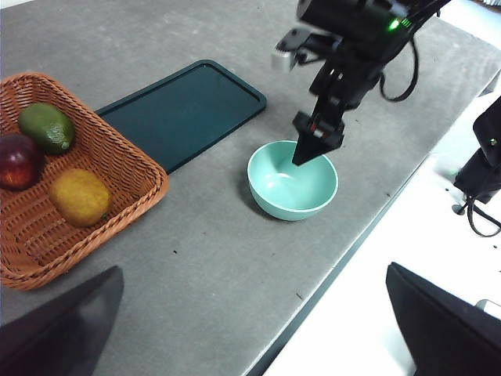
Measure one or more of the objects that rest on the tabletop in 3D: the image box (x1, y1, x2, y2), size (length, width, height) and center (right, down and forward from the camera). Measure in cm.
- mint green bowl: [247, 140, 338, 221], [11.8, 10.2, 5.3], [5.1, -0.1, 48.2] cm

